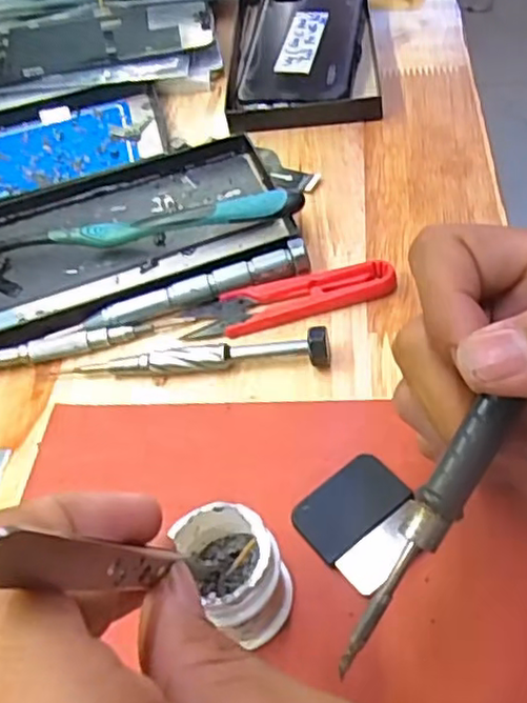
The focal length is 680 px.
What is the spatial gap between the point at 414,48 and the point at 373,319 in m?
0.250

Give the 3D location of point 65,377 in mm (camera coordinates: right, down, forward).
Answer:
(-86, 11, 320)

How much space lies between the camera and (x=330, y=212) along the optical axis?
36.4cm

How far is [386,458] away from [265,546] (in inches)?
2.91

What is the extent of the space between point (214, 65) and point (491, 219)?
22.3 cm

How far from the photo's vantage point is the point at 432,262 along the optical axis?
0.188 meters

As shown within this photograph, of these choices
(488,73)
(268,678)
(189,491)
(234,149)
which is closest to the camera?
(268,678)

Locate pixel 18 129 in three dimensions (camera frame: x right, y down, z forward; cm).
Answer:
(-15.1, -14.2, 45.3)

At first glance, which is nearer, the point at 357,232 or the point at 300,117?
the point at 357,232

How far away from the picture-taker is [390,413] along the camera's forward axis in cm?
27.3

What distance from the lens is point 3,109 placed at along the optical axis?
45.0 cm

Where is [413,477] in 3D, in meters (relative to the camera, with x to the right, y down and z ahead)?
(0.058, 0.047, 0.253)

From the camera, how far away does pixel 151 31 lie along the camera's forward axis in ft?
1.556

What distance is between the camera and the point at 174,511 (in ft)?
0.866

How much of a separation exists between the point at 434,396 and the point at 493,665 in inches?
3.49

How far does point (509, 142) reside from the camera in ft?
4.695

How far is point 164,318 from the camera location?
1.079 feet

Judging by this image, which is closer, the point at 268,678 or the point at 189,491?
the point at 268,678

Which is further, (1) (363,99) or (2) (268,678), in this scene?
(1) (363,99)

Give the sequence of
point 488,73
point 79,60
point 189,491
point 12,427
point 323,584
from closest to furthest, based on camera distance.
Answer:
point 323,584 < point 189,491 < point 12,427 < point 79,60 < point 488,73

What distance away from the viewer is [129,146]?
0.426 metres

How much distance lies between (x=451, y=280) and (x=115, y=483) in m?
0.157

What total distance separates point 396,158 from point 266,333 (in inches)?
5.77
